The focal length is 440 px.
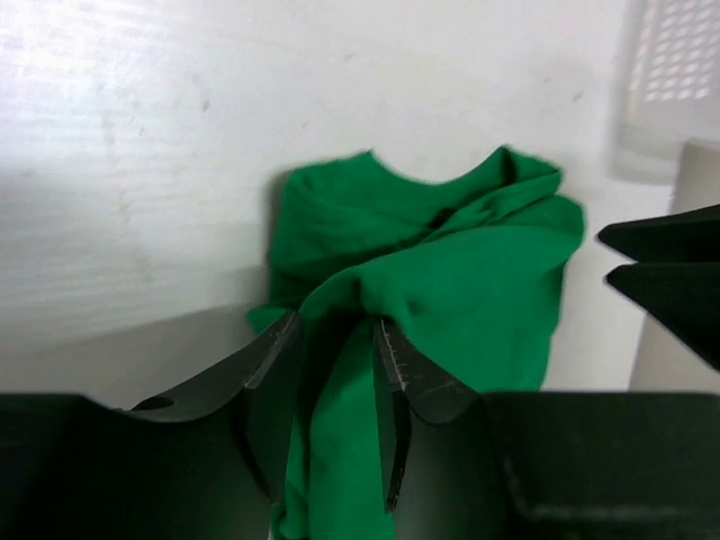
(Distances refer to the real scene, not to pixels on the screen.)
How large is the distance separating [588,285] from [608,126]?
0.516ft

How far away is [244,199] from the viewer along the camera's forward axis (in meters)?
0.17

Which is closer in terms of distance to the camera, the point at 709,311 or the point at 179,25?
the point at 179,25

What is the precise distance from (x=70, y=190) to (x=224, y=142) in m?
0.05

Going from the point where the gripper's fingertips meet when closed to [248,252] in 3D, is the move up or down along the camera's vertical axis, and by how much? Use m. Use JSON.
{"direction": "up", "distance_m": 0.025}

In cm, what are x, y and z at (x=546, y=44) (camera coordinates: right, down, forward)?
(12.7, -15.0, 28.5)

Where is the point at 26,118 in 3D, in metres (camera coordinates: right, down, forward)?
(-0.088, -0.042, 0.118)

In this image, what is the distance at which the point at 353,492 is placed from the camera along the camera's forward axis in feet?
0.65

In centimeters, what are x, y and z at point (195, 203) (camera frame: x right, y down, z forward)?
(-5.5, -2.5, 15.6)

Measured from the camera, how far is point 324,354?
178mm

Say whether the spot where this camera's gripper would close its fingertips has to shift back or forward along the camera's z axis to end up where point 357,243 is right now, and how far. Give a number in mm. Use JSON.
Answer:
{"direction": "forward", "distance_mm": 49}

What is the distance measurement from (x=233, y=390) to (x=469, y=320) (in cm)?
17.9

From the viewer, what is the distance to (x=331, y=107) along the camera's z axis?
0.18 metres

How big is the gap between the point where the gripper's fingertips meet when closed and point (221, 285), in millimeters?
51

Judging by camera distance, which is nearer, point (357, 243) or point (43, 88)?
point (43, 88)

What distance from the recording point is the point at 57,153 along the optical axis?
12.5 cm

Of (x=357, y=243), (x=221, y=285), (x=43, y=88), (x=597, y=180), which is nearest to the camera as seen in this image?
(x=43, y=88)

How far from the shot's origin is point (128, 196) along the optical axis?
140mm

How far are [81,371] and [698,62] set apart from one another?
0.49 metres

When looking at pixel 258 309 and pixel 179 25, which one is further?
pixel 258 309

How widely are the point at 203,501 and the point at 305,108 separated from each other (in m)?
0.15

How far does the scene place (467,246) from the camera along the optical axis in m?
0.22

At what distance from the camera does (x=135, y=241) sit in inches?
5.71

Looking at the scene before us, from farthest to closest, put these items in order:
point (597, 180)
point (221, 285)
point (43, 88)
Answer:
point (597, 180), point (221, 285), point (43, 88)

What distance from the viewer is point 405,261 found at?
19.5 centimetres

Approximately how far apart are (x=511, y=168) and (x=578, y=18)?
0.416 ft

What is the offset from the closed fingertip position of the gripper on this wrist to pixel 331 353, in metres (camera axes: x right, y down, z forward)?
(-0.003, 0.015, 0.030)
